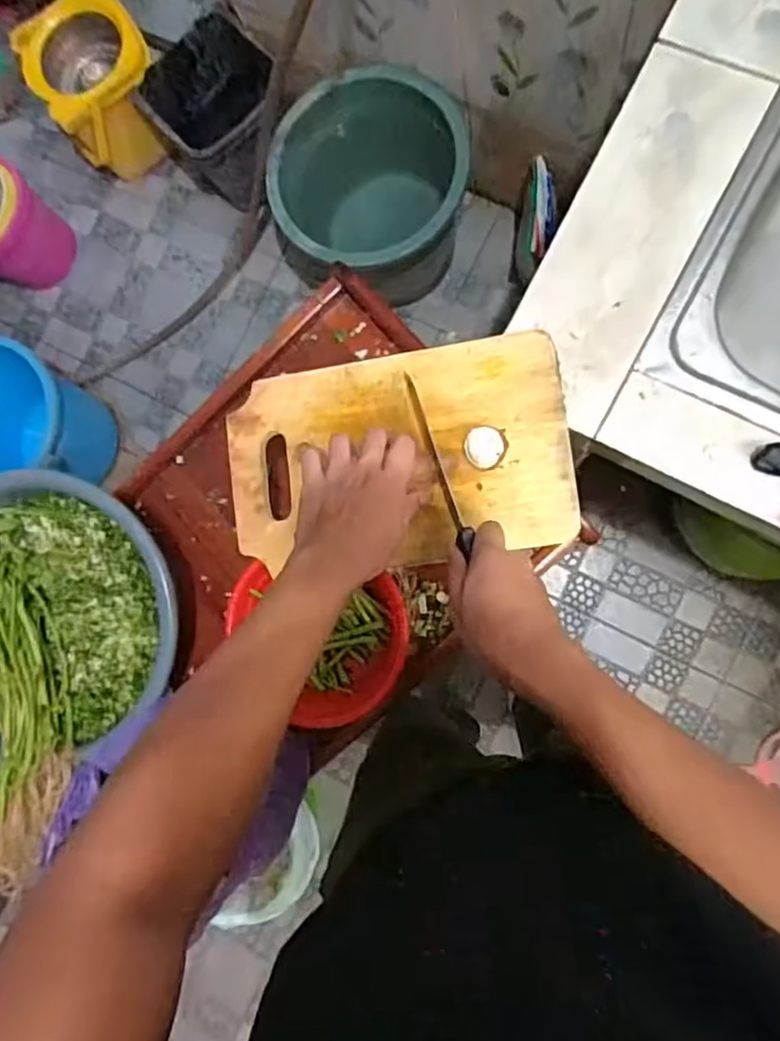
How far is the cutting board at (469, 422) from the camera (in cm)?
56.4
